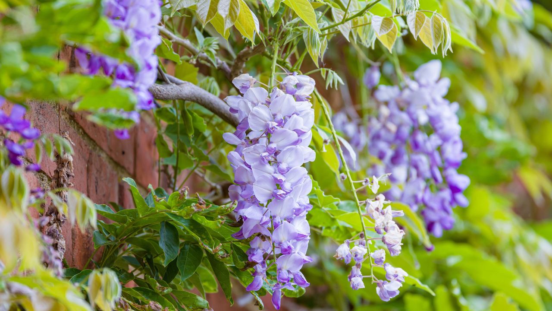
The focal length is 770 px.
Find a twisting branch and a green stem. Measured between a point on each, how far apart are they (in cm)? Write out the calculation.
Twisting branch: pixel (193, 96), depth ≈ 82.9 cm
Green stem: pixel (345, 169), depth ≈ 81.0 cm
Offset across the image ≈ 17.9 cm
Depth offset = 82.9 - 81.0 = 1.9 cm
Total distance = √(offset across the image² + depth offset²) = √(17.9² + 1.9²) = 18.0 cm
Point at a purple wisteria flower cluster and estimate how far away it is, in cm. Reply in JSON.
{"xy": [272, 178], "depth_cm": 69.8}
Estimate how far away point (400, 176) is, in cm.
121.6
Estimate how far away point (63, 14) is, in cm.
55.1
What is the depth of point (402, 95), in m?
1.203
